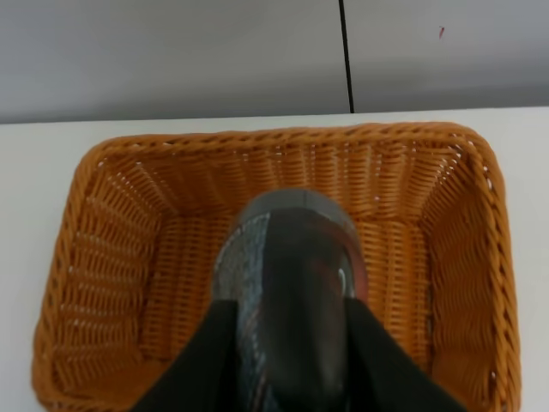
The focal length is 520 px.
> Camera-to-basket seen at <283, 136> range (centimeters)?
From the look of it, the basket seen at <283, 136> is 35.4 centimeters from the camera.
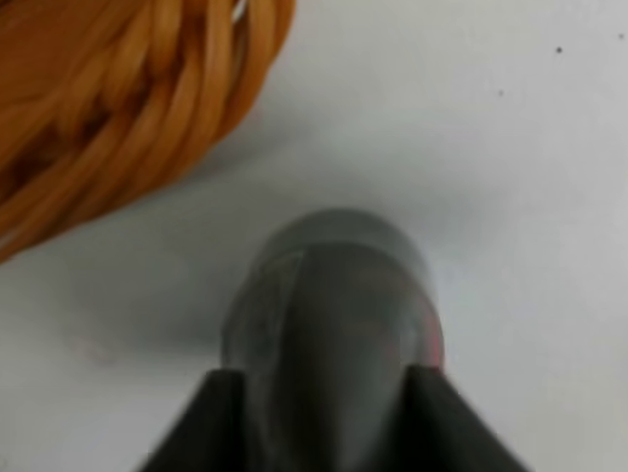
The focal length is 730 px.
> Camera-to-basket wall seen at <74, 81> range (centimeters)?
From the look of it, the basket wall seen at <74, 81> is 8.5 centimeters from the camera.
